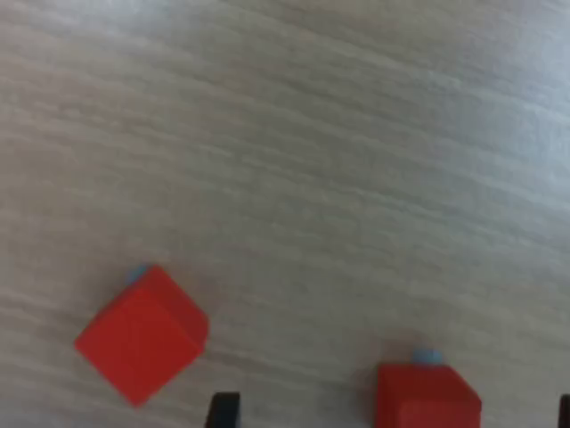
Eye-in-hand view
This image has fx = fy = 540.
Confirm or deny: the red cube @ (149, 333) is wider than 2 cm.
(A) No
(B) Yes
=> B
